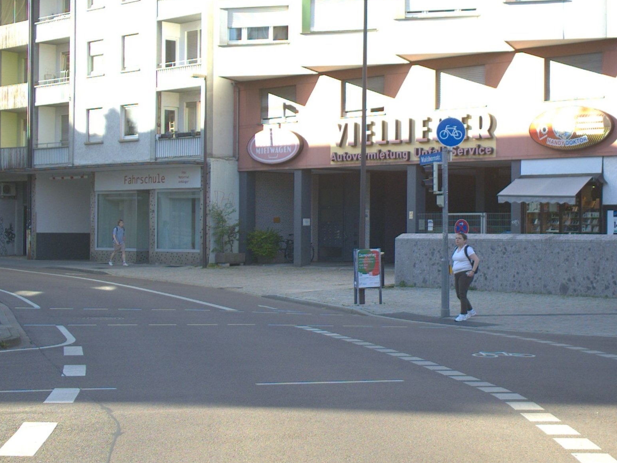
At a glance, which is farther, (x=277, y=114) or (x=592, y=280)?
(x=277, y=114)

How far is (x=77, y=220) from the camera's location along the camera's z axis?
201ft

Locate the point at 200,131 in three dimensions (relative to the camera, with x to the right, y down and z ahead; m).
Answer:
(-4.31, -3.96, 54.19)

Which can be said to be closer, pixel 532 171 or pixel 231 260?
pixel 532 171

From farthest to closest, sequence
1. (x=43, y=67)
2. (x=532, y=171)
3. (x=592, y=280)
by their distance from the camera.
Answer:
(x=43, y=67) → (x=532, y=171) → (x=592, y=280)

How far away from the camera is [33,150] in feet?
208

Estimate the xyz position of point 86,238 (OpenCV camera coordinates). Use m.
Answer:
(-10.01, 0.30, 61.45)

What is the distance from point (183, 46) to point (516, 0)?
16605 millimetres

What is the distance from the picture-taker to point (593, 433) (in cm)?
1108

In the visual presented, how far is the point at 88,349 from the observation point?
20.6 meters

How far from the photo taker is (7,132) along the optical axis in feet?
206

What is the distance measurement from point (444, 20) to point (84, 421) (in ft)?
109

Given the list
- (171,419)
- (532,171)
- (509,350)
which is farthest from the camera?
(532,171)

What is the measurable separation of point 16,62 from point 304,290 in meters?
26.9

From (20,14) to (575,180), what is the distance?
3211cm

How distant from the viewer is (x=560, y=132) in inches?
1608

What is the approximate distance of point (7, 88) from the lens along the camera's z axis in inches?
2478

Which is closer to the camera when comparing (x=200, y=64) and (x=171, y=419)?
(x=171, y=419)

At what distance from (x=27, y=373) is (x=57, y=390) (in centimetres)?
216

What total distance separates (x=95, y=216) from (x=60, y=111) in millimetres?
5153

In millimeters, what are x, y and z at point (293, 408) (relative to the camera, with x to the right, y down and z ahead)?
(-142, 1617, 12522)

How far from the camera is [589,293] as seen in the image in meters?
31.6

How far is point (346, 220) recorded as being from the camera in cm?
5521
